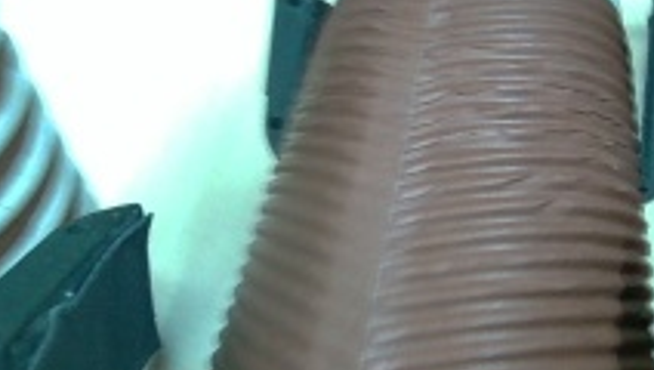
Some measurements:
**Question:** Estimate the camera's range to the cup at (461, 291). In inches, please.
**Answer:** 3.7 inches.

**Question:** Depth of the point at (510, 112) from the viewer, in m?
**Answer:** 0.108 metres.

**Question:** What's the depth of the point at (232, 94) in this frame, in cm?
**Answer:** 30.5 centimetres.

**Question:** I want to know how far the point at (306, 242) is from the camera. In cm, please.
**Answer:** 10.6 centimetres.

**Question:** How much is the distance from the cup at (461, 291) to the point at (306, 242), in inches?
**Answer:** 1.0 inches.

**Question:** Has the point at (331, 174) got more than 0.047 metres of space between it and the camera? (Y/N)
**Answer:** Y.

